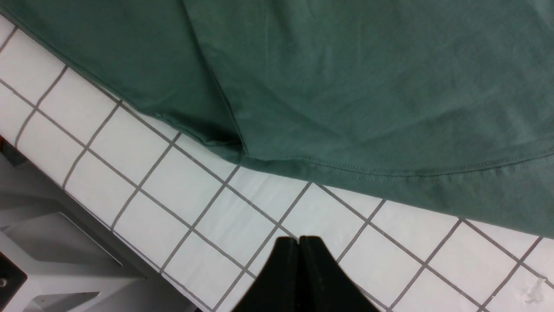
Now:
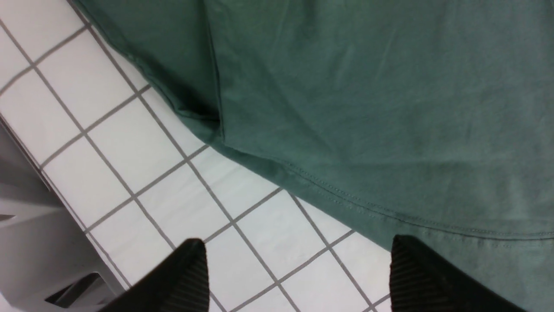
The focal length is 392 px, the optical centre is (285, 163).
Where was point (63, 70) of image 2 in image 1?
[109, 144]
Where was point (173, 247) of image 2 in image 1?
[235, 262]
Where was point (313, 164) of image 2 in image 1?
[329, 152]
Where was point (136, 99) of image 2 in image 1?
[172, 147]
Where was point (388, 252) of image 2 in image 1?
[422, 209]
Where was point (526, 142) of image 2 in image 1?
[508, 74]
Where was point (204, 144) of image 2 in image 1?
[235, 166]
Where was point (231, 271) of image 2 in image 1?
hidden
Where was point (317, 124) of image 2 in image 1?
[321, 118]
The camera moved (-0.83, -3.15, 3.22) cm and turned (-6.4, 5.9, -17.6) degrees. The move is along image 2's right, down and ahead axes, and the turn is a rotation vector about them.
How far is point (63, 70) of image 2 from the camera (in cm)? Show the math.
In image 1: (109, 144)
Lens distortion: small
With the camera's turn undone = (109, 144) rotated by (6.4, -5.9, 17.6) degrees = (77, 35)
Shift in y = 35 - 70 = -35 px
Pixels from centre = 35 - 163 = -128 px
Depth = (focal length * move down - pixels from centre * move ahead) / shift = (392 * (-3.15) - (-128) * 3.22) / (-35) = (-1234.8 - (-412.16)) / (-35) = -822.64 / (-35) = 23.5 cm
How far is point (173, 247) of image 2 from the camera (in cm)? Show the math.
In image 1: (235, 262)
Lens distortion: small
With the camera's turn undone = (235, 262) rotated by (6.4, -5.9, 17.6) degrees = (174, 193)
Shift in y = 193 - 247 = -54 px
Pixels from centre = 193 - 163 = 30 px
Depth = (focal length * move down - pixels from centre * move ahead) / shift = (392 * (-3.15) - 30 * 3.22) / (-54) = (-1234.8 - 96.6) / (-54) = -1331.4 / (-54) = 24.7 cm
